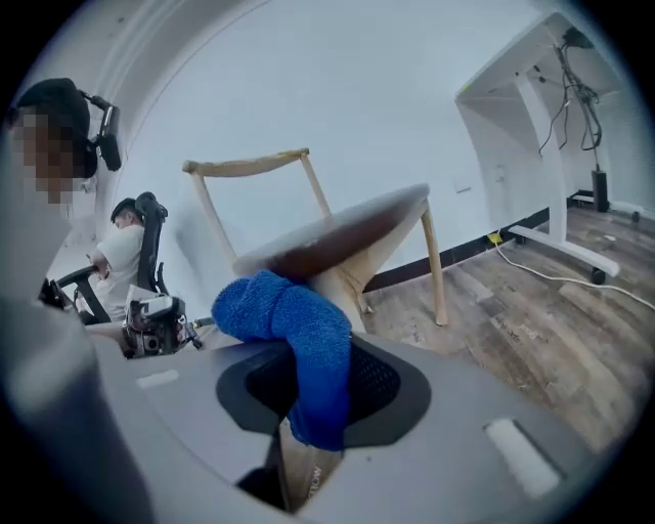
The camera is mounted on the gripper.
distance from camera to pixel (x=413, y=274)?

699 mm.

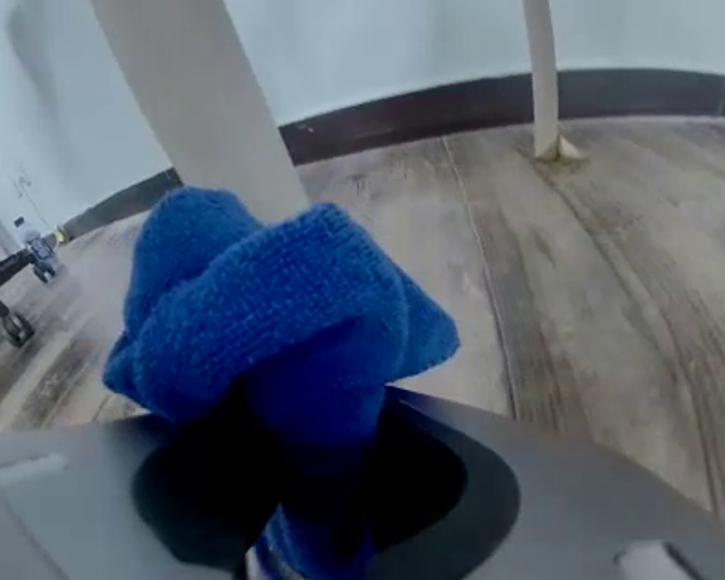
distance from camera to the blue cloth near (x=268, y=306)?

63 mm.

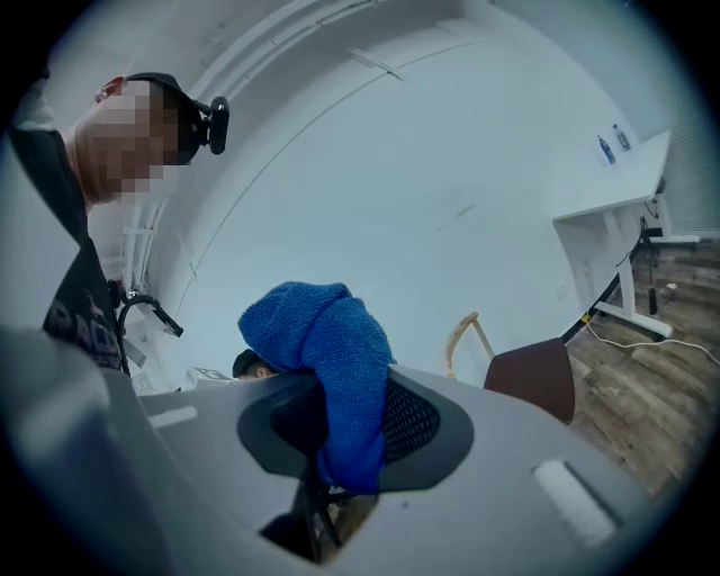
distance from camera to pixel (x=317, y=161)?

918 mm.

